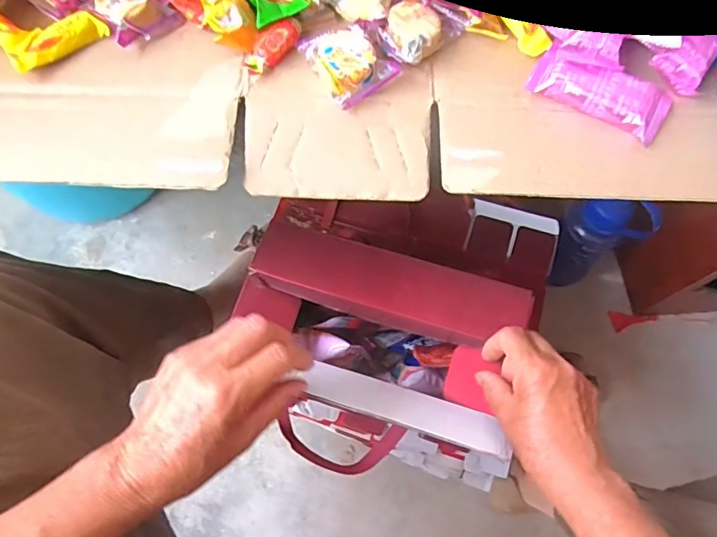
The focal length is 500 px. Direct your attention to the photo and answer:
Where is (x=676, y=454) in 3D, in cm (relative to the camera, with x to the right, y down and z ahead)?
(44.7, 26.1, 70.3)

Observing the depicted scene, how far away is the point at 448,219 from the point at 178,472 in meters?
0.488

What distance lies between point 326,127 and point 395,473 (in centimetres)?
53.0

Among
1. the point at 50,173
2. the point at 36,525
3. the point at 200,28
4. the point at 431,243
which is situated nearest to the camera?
the point at 36,525

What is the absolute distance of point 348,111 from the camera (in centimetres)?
36.6

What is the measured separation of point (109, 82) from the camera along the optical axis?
0.375 m

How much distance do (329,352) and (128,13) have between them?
336 millimetres

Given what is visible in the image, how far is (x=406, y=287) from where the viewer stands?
0.463 metres

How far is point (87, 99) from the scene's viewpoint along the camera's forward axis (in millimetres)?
368

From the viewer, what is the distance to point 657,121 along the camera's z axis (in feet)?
1.152

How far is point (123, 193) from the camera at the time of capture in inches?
33.89

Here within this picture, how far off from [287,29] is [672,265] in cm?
60.0

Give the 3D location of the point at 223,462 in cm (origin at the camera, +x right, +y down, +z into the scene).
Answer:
(-8.9, 12.7, 32.7)

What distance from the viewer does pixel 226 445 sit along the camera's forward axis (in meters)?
0.323

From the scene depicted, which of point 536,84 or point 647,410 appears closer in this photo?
point 536,84

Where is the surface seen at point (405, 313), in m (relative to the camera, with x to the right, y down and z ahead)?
(0.043, 0.042, 0.462)

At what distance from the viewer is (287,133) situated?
36.9cm

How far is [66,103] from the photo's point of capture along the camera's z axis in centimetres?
36.6

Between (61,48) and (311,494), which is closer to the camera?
(61,48)

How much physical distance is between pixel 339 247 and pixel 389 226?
23.0 centimetres

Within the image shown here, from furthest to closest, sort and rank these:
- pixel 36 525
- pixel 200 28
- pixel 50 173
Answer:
pixel 200 28 → pixel 50 173 → pixel 36 525

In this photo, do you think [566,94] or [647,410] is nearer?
[566,94]

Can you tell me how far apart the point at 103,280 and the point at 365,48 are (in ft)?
1.217
